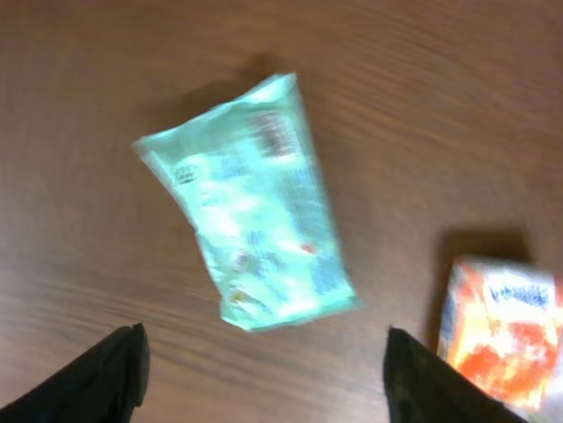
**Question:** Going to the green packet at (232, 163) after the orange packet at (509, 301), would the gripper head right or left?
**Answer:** left

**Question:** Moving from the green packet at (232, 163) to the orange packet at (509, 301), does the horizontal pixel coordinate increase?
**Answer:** yes

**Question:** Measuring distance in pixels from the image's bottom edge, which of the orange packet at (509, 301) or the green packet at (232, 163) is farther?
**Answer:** the green packet

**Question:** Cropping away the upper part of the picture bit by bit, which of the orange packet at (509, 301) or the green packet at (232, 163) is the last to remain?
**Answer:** the orange packet

